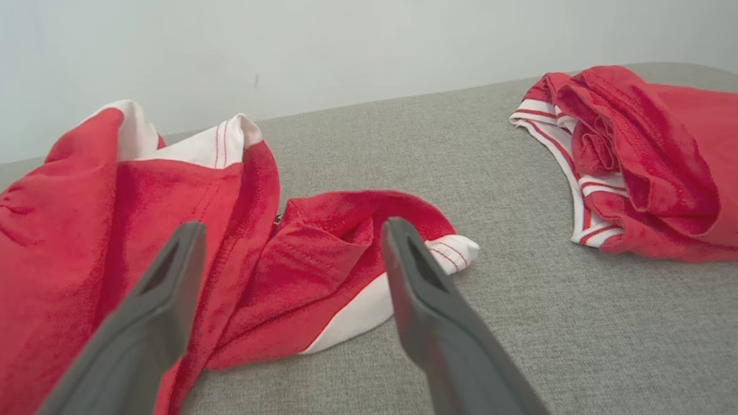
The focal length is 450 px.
- Which one is farther, camera-wise: the spot at pixel column 159, row 306 or the spot at pixel column 620, row 400?
- the spot at pixel column 620, row 400
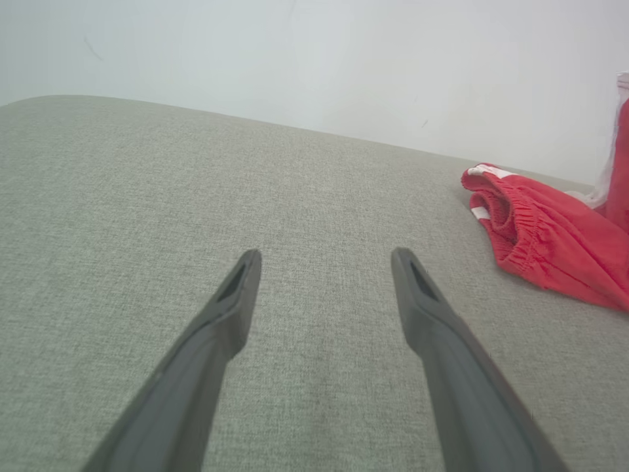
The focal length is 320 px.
- Which one is farther, camera-wise: the spot at pixel column 217, row 156 or the garment near column 559, row 243?
- the spot at pixel column 217, row 156
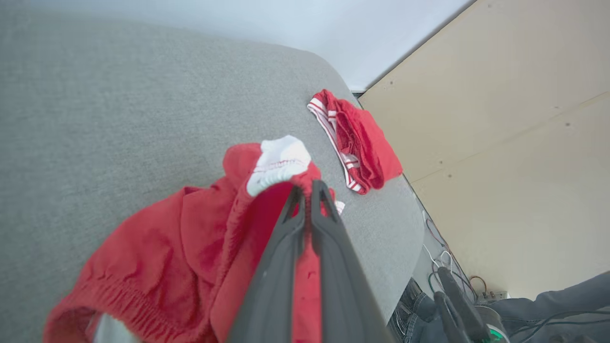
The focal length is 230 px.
- Which one is farther, camera-wise: the spot at pixel column 63, row 267 or the spot at pixel column 157, row 41?
- the spot at pixel column 157, row 41
